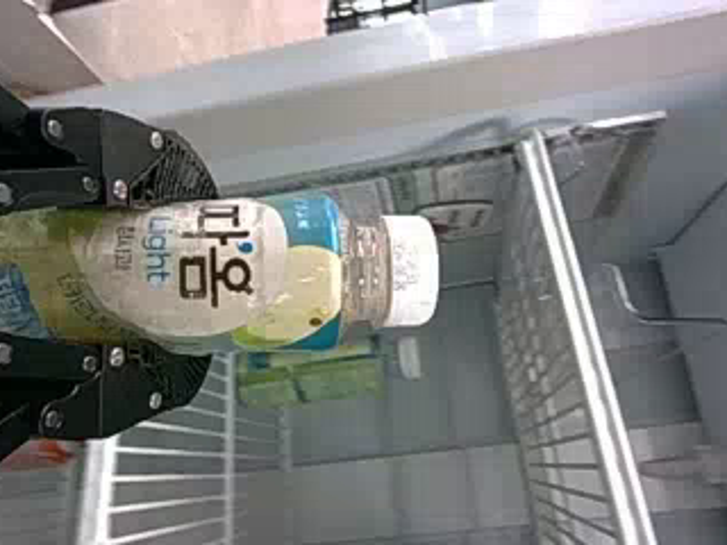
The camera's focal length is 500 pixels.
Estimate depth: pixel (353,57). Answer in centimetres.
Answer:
28.6 cm
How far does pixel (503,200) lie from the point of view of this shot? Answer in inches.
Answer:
16.8 in
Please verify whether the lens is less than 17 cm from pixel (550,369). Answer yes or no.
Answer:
no
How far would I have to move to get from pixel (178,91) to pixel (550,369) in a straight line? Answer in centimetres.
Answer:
31.7 cm
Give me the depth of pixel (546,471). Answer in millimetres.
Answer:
465 mm
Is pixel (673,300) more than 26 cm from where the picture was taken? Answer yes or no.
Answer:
yes
